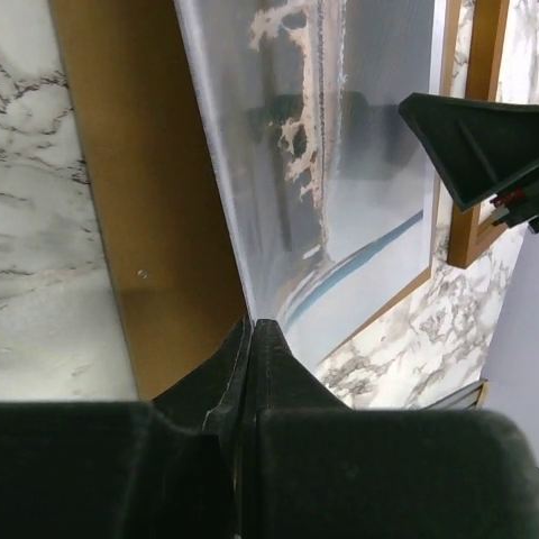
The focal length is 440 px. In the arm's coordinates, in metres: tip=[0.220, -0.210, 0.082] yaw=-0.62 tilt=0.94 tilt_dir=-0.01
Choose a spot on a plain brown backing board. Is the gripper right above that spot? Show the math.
Plain brown backing board: pixel (157, 204)
Where the gripper would land: (149, 280)
Gap right in the image ≈ 0.007 m
Gap up in the image ≈ 0.032 m
Image right, in the arm's axes = (cos(yaw), sin(yaw)) = (cos(-0.62), sin(-0.62)) = (0.814, -0.581)
Image up, in the arm's axes = (-sin(yaw), cos(yaw)) = (0.581, 0.814)
Move = gap right · image right + gap up · image up = 0.007 · (0.814, -0.581) + 0.032 · (0.581, 0.814) = (0.024, 0.022) m
Target = tip + move = (0.220, -0.210) + (0.024, 0.022) = (0.244, -0.188) m
Length of the move = √(0.024² + 0.022²) = 0.033 m
Lined up (within 0.02 m)? 0.033 ≥ 0.02, so no
